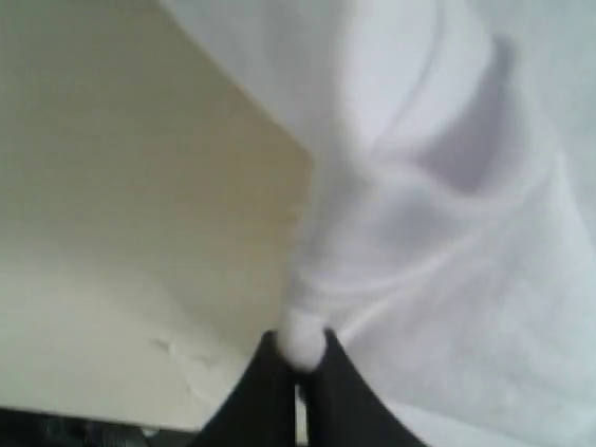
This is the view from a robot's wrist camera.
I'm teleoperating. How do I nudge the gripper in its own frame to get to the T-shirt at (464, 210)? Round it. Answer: 4 cm to the right; 3 cm up; 3 cm forward
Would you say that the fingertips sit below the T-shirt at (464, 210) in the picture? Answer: yes
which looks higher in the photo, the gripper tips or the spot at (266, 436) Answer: the gripper tips
